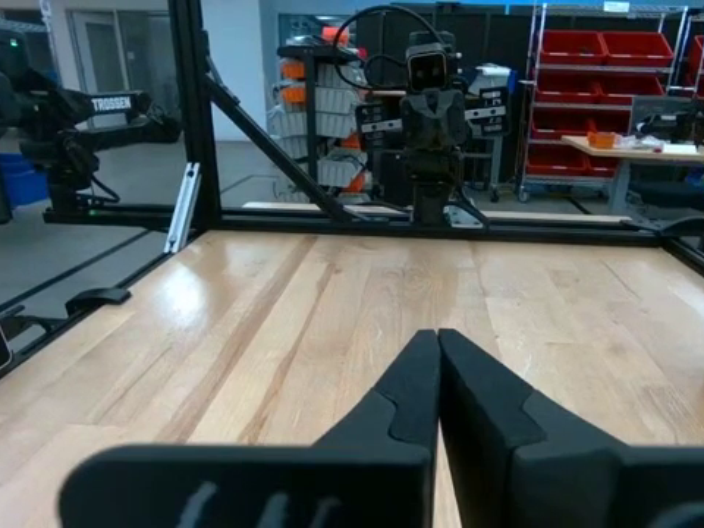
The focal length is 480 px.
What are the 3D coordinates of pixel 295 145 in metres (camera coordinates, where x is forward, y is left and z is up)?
(2.802, 0.323, 0.688)

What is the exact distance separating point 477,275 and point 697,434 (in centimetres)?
31.4

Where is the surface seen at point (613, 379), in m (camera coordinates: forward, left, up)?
(0.386, -0.223, -0.098)

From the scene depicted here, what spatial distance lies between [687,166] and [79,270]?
381.6cm

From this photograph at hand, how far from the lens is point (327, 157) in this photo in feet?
9.532

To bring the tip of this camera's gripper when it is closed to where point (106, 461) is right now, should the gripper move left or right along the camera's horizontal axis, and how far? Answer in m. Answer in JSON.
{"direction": "left", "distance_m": 0.037}

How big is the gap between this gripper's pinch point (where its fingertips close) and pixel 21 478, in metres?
0.315

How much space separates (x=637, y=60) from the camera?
12.952 feet

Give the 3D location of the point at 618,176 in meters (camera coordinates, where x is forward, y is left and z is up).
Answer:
(2.743, -1.609, 0.528)

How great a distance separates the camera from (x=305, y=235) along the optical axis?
75.2 centimetres

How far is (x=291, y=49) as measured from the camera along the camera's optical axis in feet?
8.561

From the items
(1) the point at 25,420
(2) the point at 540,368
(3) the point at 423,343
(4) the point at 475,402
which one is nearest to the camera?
(4) the point at 475,402

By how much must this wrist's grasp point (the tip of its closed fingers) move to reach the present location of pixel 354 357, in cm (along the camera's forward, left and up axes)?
(31.6, 1.6, -6.4)

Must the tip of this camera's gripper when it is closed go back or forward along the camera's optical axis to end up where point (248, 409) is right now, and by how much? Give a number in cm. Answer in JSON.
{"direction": "forward", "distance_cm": 25.0}

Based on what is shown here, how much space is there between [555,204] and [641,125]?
1749 mm

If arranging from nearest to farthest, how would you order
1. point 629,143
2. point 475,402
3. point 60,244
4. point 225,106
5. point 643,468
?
point 643,468 < point 475,402 < point 225,106 < point 629,143 < point 60,244

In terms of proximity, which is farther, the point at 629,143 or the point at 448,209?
the point at 629,143

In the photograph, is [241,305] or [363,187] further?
[363,187]

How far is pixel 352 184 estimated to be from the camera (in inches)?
119.68

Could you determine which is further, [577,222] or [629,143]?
[629,143]

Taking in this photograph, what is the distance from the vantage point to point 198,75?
0.699 meters

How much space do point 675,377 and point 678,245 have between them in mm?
361

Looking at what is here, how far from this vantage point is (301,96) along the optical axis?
8.741 feet

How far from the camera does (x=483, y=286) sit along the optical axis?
0.567 metres

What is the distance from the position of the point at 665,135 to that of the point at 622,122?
193.4 centimetres

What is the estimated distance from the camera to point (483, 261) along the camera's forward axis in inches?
25.24

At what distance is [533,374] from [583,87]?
14.885 ft
